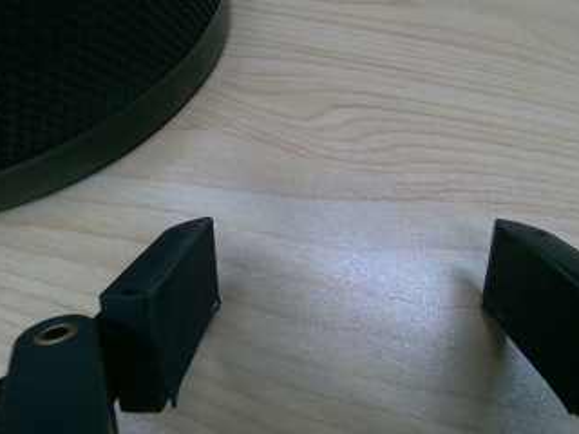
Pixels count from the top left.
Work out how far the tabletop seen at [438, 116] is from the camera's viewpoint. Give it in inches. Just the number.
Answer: 5.3
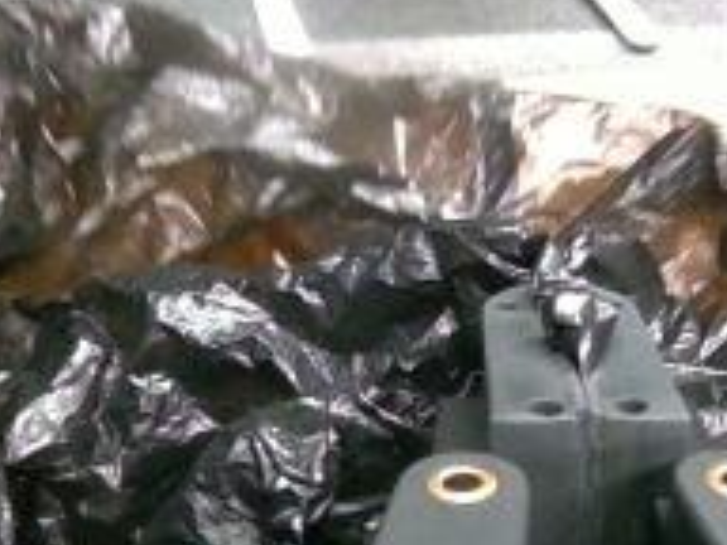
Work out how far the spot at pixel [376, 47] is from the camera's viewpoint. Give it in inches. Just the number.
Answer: 62.6
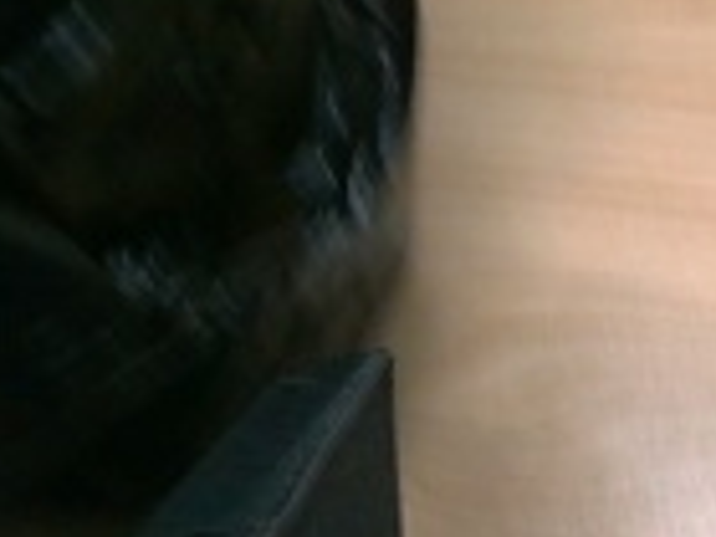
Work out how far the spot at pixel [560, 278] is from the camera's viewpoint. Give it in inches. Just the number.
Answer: 5.5
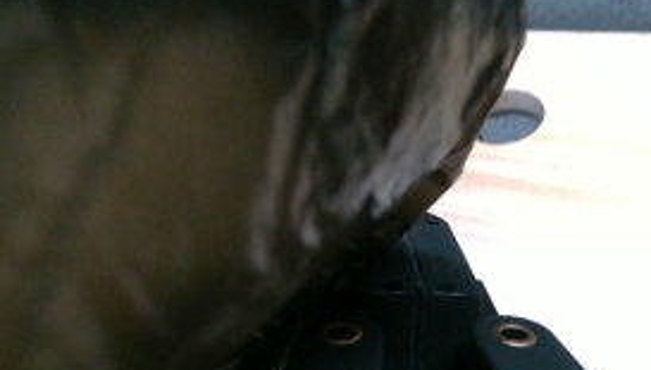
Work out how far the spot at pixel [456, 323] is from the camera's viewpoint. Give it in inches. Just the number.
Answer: 3.0
